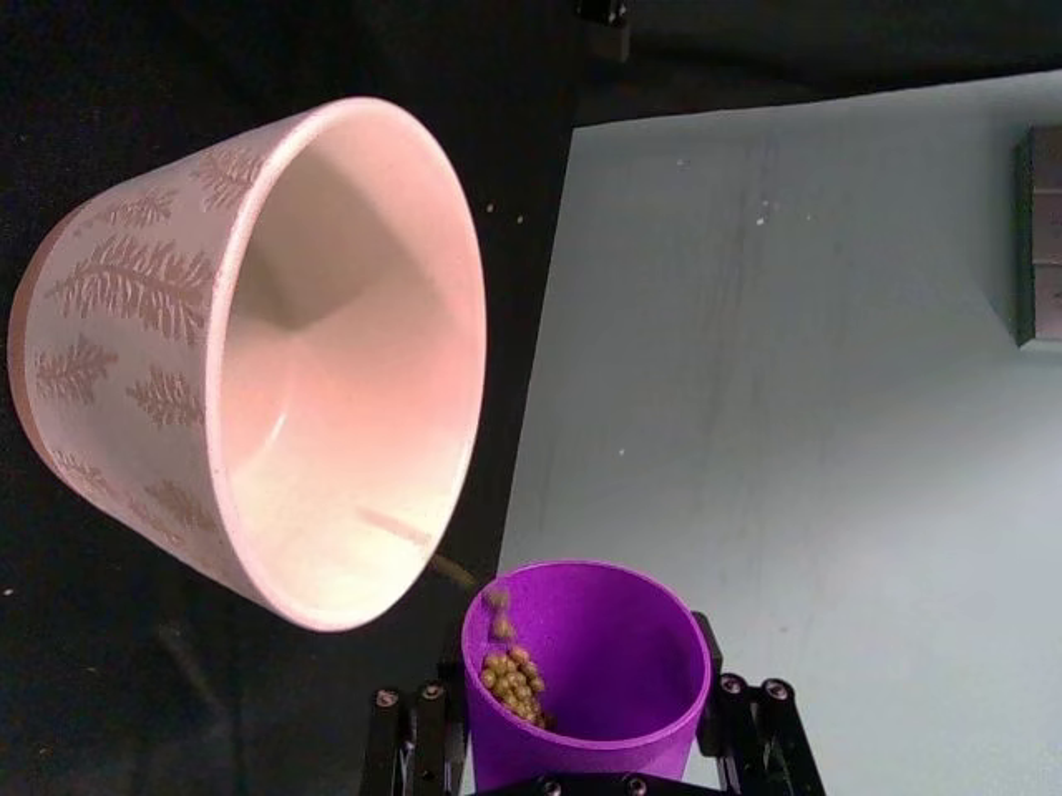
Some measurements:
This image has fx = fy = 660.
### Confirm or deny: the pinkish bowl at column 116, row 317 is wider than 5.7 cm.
yes

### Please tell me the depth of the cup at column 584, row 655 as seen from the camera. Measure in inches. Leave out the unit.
6.4

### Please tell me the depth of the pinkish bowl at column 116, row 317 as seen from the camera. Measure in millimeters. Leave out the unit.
128

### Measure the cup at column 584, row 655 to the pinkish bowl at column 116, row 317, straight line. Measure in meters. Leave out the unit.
0.130

